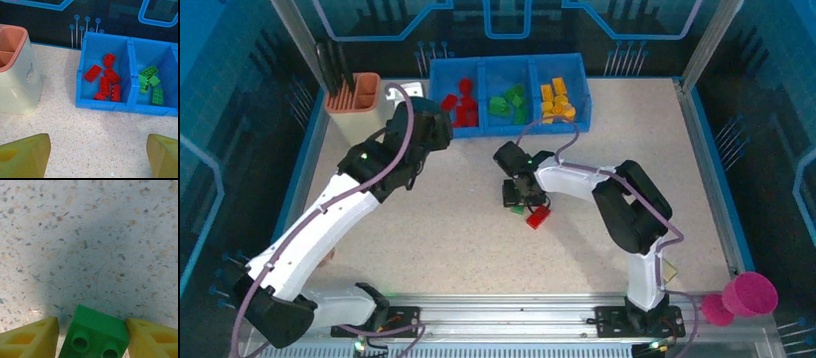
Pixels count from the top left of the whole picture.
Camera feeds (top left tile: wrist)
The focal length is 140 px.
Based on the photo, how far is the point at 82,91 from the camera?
1.557 ft

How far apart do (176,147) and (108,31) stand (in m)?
0.517

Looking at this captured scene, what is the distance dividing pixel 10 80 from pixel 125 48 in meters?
0.356

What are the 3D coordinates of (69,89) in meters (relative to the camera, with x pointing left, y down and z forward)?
(0.064, 0.002, 0.481)

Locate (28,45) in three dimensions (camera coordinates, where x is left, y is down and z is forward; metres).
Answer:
(0.133, -0.094, 0.320)

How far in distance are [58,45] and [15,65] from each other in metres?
0.361

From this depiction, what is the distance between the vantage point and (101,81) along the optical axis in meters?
0.479

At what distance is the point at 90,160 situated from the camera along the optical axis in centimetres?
36.7

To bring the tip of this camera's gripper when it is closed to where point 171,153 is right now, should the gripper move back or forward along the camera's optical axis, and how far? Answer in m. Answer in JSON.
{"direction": "back", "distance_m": 0.030}

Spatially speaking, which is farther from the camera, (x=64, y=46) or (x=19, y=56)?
(x=64, y=46)

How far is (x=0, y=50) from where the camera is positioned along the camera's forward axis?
0.315 m

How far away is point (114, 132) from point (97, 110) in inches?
3.27

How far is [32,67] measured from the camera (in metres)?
0.365

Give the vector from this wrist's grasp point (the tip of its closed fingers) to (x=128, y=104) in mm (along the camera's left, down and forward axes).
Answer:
(-103, 8, 298)

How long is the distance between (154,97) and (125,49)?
184 mm

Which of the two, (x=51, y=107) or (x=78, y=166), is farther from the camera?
(x=51, y=107)

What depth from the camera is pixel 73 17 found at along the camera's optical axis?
502 millimetres

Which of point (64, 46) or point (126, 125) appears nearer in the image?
point (126, 125)

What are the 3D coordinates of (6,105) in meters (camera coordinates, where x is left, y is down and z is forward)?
(0.207, 0.041, 0.371)

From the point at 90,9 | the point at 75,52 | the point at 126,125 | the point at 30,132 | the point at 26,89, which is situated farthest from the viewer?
the point at 75,52

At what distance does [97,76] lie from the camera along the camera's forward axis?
1.679ft

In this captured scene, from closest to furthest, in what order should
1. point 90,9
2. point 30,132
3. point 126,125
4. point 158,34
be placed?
point 30,132 < point 126,125 < point 90,9 < point 158,34

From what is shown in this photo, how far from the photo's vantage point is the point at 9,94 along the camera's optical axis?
319mm

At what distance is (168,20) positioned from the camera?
45.8 cm

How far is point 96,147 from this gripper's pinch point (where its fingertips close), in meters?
0.318

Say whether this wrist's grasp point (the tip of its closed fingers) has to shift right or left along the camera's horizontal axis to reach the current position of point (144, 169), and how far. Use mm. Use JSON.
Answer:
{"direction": "right", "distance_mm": 137}

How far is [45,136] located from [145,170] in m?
0.369
